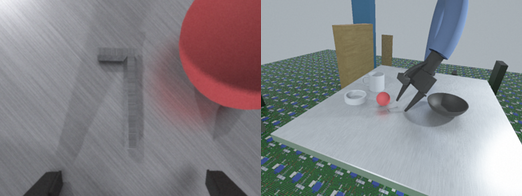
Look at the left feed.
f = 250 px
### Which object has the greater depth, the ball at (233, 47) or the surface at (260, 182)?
It would be the surface at (260, 182).

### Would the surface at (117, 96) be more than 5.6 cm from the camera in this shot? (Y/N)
Y

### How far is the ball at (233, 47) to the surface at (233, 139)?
It's about 6.0 cm.

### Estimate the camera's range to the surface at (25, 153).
About 11.0 cm from the camera.

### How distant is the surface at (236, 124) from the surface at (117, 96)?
Best guess: 6.2 cm.

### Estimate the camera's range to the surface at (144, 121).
The surface at (144, 121) sits about 12.0 cm away.

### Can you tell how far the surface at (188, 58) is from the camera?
Maybe 9.7 cm.

